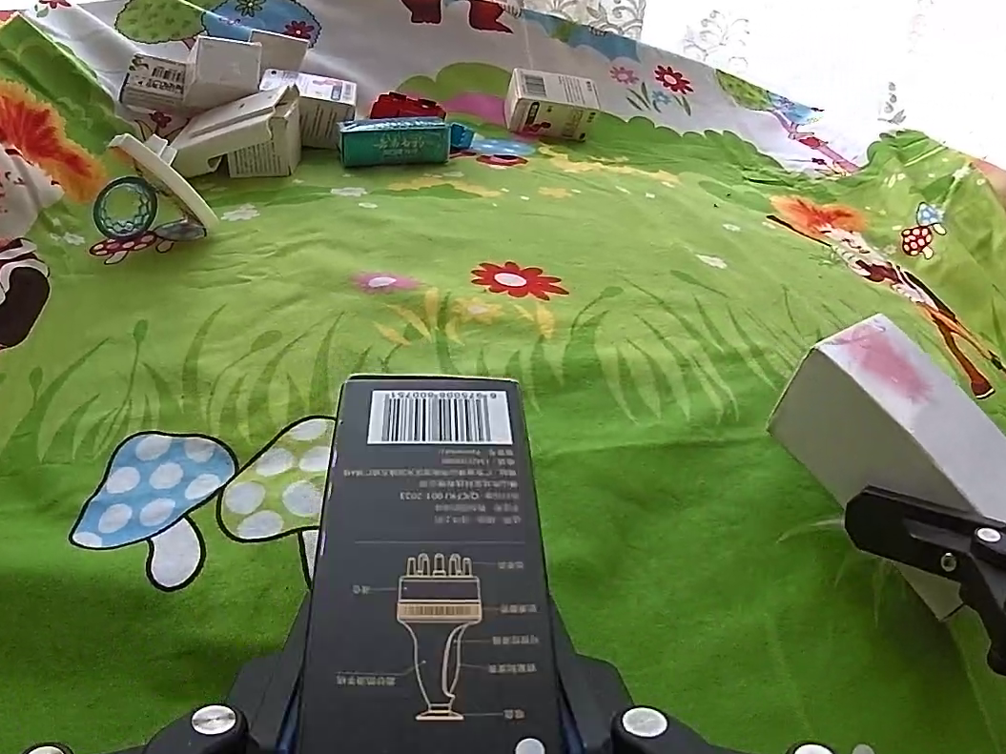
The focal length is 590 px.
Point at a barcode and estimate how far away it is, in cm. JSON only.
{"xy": [405, 417], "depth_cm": 11.5}
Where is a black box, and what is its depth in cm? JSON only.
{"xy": [426, 667], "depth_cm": 8.2}
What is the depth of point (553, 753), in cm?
7.3
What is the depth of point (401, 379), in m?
0.12
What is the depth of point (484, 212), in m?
0.30
